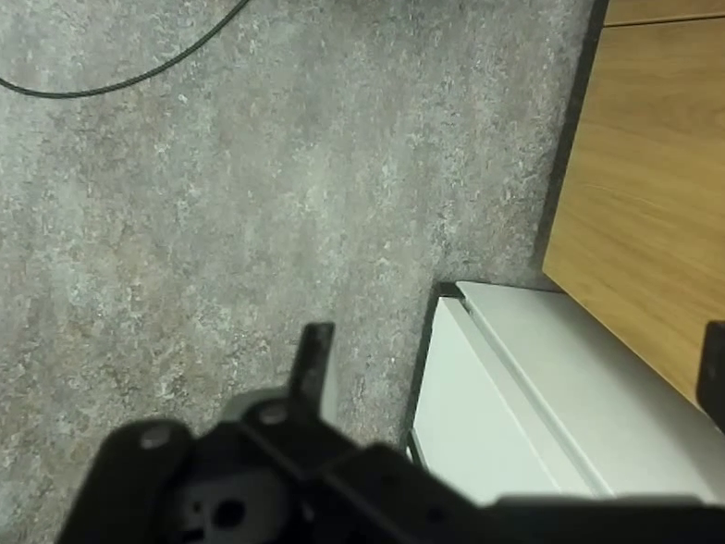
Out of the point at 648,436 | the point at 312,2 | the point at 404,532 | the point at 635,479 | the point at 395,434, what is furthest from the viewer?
the point at 395,434

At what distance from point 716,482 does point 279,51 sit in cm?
102.1

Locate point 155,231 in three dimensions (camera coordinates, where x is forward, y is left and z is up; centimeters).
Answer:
(140.4, 42.4, 8.3)

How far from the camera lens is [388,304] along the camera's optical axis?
151.8 cm

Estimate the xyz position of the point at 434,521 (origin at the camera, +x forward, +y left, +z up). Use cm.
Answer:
(8.4, -0.9, -3.1)

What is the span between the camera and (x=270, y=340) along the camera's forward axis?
4.967 ft

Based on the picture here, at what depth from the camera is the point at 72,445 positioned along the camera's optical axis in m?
1.547

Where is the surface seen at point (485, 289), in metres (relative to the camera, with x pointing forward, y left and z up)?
(1.465, -0.267, -0.037)

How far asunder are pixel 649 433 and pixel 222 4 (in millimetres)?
1027

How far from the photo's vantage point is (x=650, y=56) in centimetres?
101.7

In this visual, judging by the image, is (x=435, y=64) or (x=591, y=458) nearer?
(x=591, y=458)

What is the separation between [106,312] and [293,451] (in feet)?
4.746

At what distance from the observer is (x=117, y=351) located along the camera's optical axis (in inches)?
58.41

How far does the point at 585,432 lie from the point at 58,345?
1.107m

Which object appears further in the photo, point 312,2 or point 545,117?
point 545,117

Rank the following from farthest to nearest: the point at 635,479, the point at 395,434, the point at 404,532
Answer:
the point at 395,434 > the point at 635,479 > the point at 404,532

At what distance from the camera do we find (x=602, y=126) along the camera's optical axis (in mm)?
1177

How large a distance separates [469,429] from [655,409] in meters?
0.281

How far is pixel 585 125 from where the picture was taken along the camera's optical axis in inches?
48.99

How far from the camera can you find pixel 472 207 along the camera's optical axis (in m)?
1.460

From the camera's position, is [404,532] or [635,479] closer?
[404,532]

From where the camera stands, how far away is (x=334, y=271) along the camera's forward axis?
1478 mm

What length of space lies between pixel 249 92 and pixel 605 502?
1.309m
